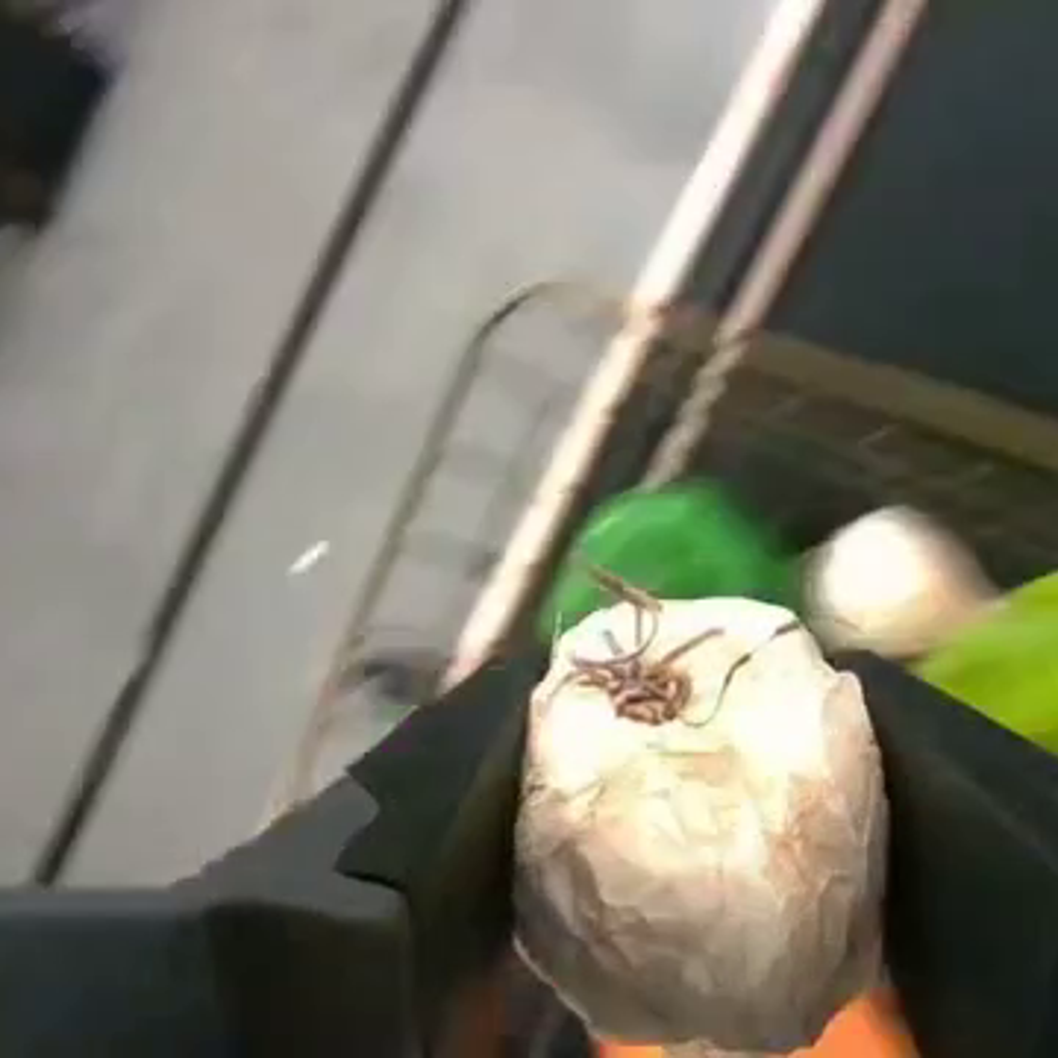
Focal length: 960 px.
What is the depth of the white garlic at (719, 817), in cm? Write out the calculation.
Real size ≈ 3.4 cm
Edges: (518, 817), (886, 817)
Size in pixels = 886 - 518 = 368 px
Depth = focal length × real size / size in pixels = 960 × 3.4 / 368 = 8.9 cm
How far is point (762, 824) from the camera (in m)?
0.083
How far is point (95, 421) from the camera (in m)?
2.104
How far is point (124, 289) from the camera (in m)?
2.134
